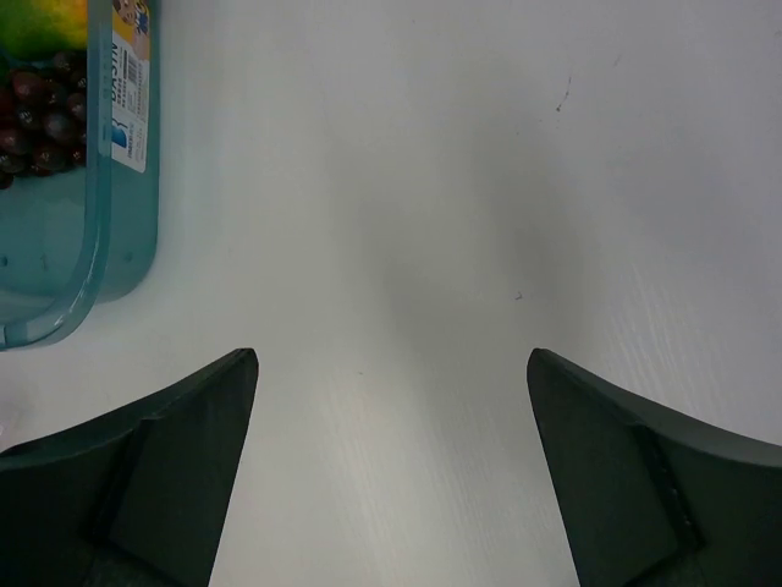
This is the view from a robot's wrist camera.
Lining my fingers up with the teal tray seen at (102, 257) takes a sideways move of 7.0 inches left.
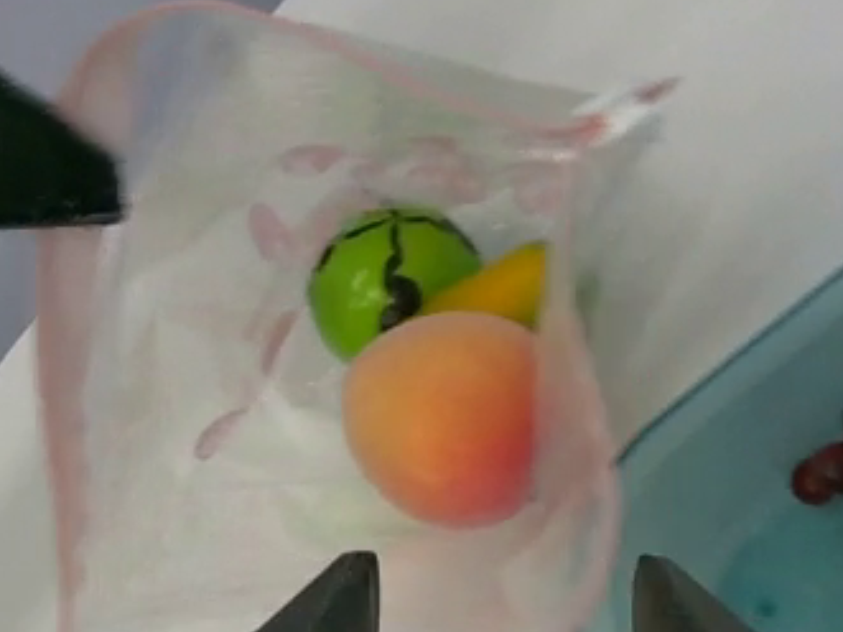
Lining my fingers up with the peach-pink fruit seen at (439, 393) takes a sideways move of 0.9 inches left.
